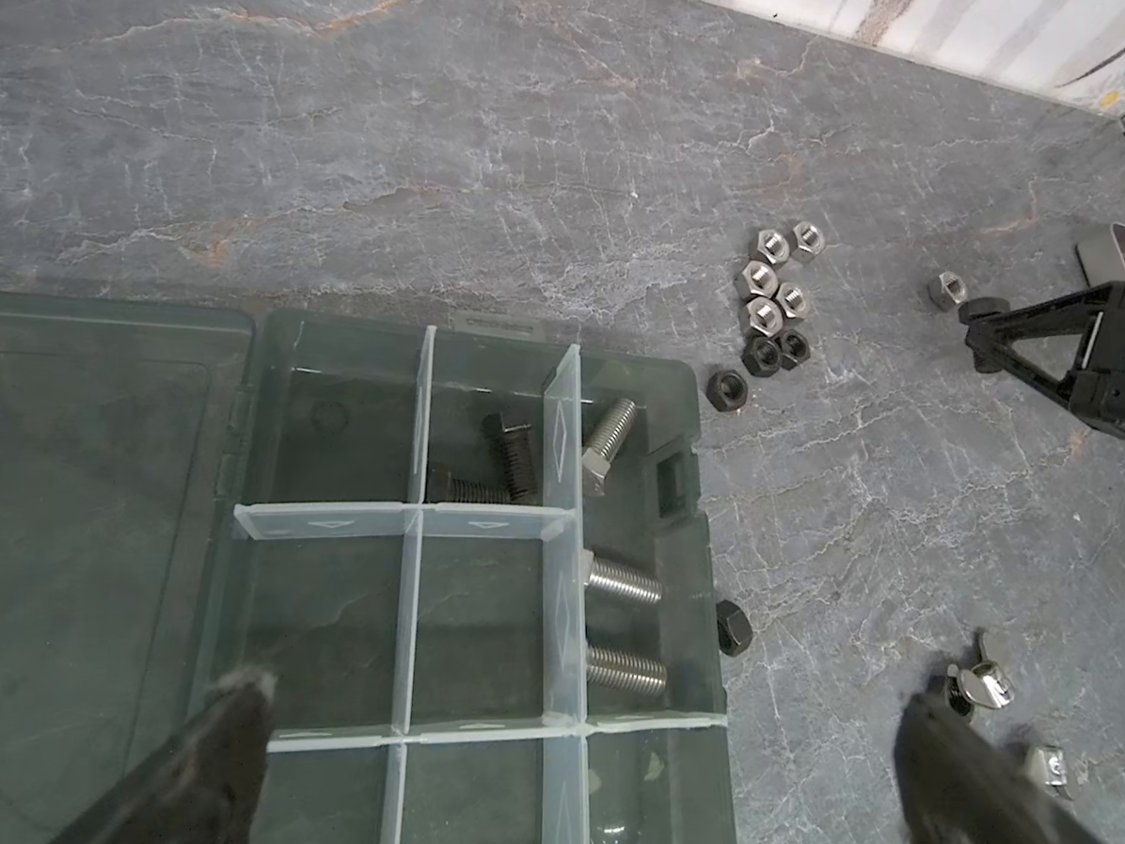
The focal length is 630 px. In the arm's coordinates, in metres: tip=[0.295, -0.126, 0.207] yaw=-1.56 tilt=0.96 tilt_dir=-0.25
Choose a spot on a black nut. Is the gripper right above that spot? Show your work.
Black nut: at (763, 352)
Spot straight below the gripper: (414, 698)
Offset right in the image ≈ 0.192 m
Offset up in the image ≈ 0.175 m
Image right, in the arm's axes = (cos(yaw), sin(yaw)) = (cos(-1.56), sin(-1.56)) = (0.011, -1.000)
Image up, in the arm's axes = (-sin(yaw), cos(yaw)) = (1.000, 0.011)
Move = offset right * image right + offset up * image up = 0.192 * (0.011, -1.000) + 0.175 * (1.000, 0.011) = (0.177, -0.190) m
New position = tip + move = (0.295, -0.126) + (0.177, -0.190) = (0.472, -0.316) m
Distance to move = sqrt(0.177^2 + (-0.190)^2) = 0.260 m
Lined up (within 0.02 m)? 0.260 >= 0.02, so no
